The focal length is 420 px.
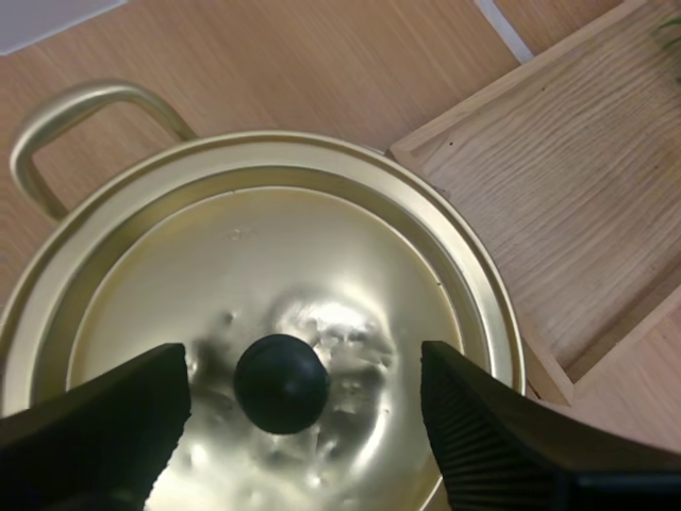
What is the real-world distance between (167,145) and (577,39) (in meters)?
0.245

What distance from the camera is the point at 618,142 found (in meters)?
0.258

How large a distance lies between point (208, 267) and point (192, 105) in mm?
121

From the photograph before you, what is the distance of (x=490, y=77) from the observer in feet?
0.848

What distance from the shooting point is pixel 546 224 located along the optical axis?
0.238m

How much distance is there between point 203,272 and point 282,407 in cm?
5.7

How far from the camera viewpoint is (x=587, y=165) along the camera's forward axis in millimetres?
250

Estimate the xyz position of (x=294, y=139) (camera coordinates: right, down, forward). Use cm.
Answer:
(-1.9, -4.1, 14.8)

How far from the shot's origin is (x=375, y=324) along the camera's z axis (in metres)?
0.145

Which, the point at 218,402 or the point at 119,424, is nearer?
the point at 119,424

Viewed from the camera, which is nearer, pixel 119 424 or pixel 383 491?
pixel 119 424

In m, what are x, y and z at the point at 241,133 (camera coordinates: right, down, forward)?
(-0.037, -0.042, 0.144)

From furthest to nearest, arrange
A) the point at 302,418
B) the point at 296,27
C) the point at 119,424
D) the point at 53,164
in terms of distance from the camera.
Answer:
the point at 296,27 → the point at 53,164 → the point at 302,418 → the point at 119,424

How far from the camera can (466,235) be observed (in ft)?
0.510

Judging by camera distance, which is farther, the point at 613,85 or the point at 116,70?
the point at 613,85

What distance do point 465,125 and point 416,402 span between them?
0.538ft

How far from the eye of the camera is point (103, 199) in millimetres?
133

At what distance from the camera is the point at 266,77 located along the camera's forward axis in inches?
9.08

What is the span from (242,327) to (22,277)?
0.067m

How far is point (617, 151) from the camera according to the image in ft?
0.841

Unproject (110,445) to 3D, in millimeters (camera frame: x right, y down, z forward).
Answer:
(-46, 37, 80)

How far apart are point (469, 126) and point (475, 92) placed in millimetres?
31

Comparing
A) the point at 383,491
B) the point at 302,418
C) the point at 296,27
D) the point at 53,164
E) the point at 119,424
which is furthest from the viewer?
the point at 296,27
